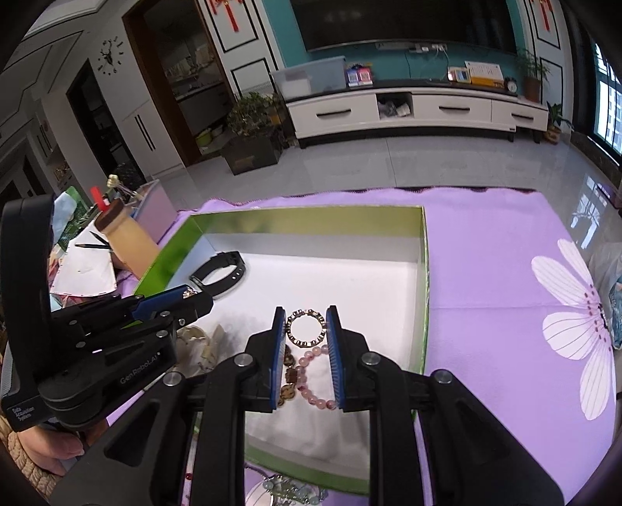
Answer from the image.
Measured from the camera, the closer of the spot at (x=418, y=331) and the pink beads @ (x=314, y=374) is the spot at (x=418, y=331).
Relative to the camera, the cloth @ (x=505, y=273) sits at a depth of 19.0 cm.
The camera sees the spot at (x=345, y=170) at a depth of 131.4 cm.
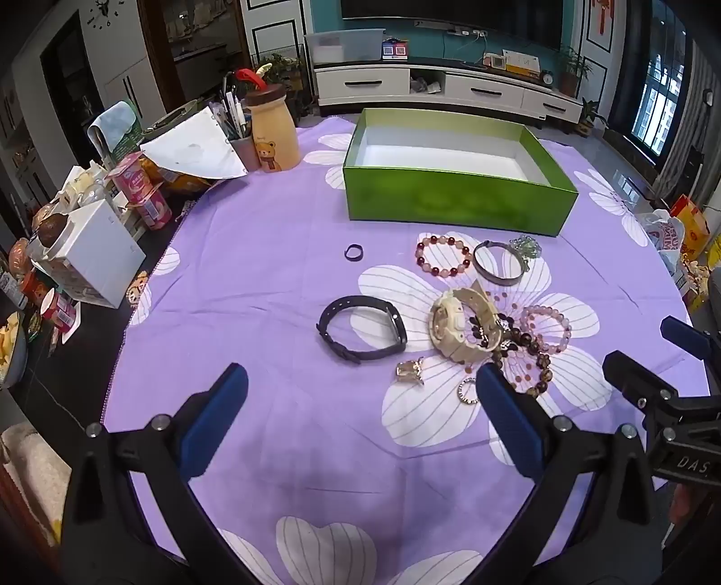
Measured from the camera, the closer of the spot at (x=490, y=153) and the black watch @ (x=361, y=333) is the black watch @ (x=361, y=333).
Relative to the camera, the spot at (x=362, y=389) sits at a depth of 21.1 cm.
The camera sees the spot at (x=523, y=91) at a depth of 133.9 cm.
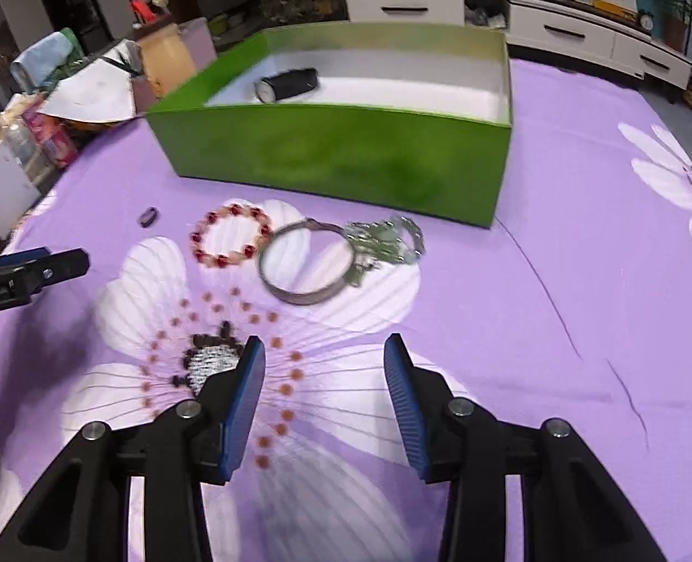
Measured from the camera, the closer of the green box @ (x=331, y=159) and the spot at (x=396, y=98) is the green box @ (x=331, y=159).
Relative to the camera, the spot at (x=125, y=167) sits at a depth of 31.7 cm.
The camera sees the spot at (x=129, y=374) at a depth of 17.3 cm.
